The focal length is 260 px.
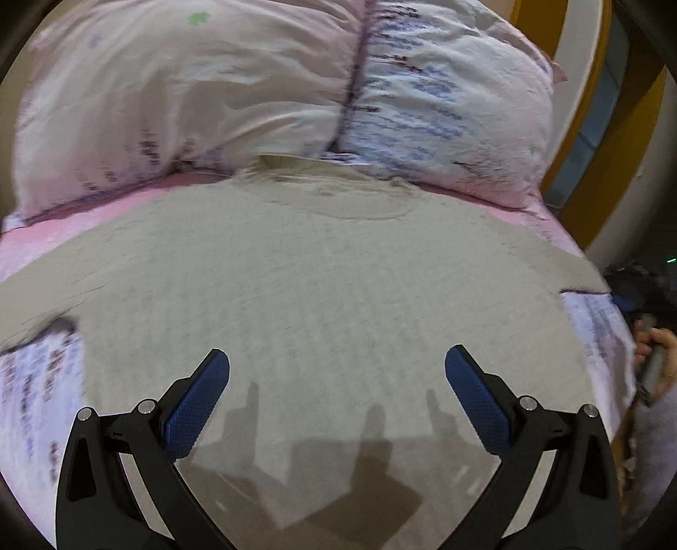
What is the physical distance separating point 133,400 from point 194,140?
0.842ft

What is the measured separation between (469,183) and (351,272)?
0.275 meters

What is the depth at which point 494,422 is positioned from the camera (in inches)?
2.48

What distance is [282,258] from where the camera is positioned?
0.714 feet

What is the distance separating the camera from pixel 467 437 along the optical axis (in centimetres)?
14.2

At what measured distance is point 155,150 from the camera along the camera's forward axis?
0.222 meters

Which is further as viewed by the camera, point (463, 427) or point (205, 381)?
point (463, 427)

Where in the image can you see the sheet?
(46,241)

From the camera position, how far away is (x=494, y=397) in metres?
0.068

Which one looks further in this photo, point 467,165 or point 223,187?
point 467,165

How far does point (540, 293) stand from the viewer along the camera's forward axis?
0.256 m

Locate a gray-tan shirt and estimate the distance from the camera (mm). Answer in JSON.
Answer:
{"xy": [321, 288], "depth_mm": 206}

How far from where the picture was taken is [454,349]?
0.104m

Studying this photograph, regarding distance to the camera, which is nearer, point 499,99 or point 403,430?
point 403,430

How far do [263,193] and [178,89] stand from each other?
15.7 cm

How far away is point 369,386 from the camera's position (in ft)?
0.525

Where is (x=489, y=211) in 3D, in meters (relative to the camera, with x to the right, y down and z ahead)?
(0.257, -0.110, 0.381)

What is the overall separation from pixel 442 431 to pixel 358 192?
0.272m

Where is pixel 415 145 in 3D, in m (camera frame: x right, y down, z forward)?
(0.104, -0.177, 0.310)
